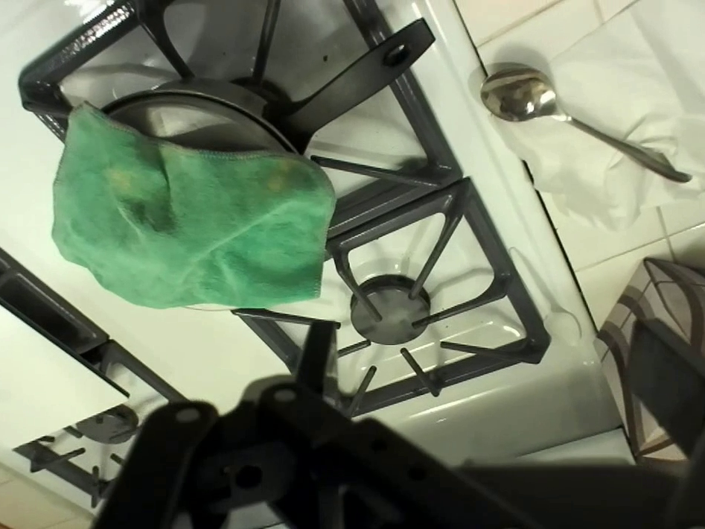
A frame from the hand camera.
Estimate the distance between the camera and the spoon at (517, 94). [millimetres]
381 millimeters.
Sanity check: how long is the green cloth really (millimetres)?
177 millimeters.
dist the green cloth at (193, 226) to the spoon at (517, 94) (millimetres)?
235 millimeters.
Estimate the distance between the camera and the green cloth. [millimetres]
327 millimeters.
